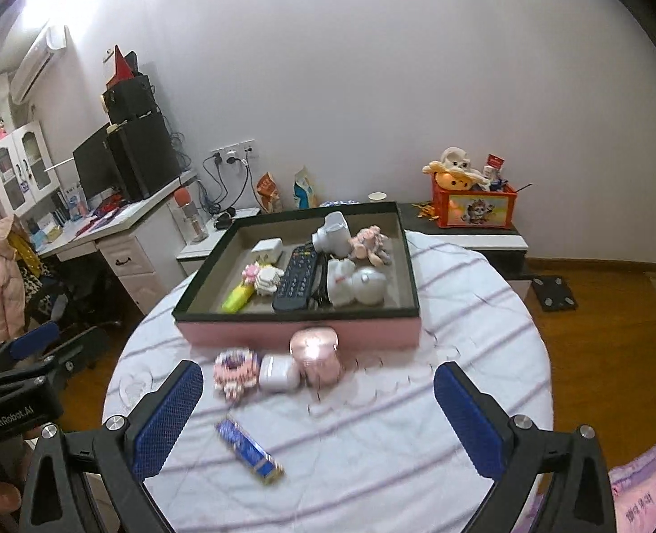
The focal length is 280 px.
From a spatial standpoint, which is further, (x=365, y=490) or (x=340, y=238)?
(x=340, y=238)

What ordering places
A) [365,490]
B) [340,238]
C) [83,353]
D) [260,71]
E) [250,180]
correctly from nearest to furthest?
1. [83,353]
2. [365,490]
3. [340,238]
4. [260,71]
5. [250,180]

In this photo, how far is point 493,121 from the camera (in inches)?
36.16

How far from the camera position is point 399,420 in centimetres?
21.2

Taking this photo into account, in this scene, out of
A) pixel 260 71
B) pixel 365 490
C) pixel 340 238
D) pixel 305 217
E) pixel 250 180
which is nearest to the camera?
pixel 365 490

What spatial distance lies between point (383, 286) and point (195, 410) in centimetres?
25.1

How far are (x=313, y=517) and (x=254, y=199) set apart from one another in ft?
4.439

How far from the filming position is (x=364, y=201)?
4.155 feet

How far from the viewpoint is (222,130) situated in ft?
3.735

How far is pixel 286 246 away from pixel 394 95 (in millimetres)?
891

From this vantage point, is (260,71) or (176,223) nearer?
(260,71)

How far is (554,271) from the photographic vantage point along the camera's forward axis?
1.234m

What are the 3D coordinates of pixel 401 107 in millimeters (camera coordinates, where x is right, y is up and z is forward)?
(304, 658, 982)

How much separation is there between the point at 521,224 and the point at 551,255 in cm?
33.8

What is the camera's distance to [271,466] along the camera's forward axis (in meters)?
0.183

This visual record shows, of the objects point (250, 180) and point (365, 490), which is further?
point (250, 180)

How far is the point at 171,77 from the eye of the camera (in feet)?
3.148

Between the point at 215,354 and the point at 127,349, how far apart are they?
6.75 inches

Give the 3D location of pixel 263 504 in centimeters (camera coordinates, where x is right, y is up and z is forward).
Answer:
(-5.2, -19.6, 16.2)

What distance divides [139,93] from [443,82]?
4.295 feet

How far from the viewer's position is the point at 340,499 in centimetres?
16.1

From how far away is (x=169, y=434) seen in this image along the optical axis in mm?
69

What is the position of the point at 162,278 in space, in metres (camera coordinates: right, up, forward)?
(-0.714, -0.043, 1.049)
